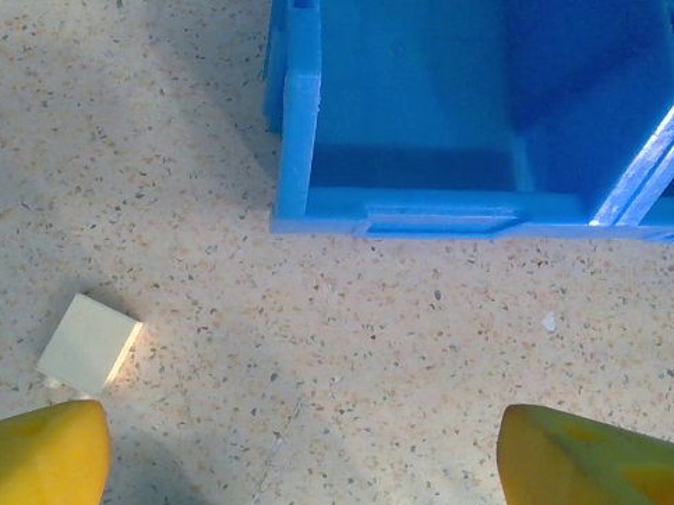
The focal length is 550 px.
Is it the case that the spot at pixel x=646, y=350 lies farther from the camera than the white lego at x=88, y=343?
Yes.
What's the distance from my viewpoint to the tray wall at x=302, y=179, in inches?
8.4 in.
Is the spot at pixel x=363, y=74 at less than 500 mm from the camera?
Yes.
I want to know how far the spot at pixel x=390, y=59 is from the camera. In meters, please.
0.307 m.
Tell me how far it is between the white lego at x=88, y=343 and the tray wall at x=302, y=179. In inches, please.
4.9 in.
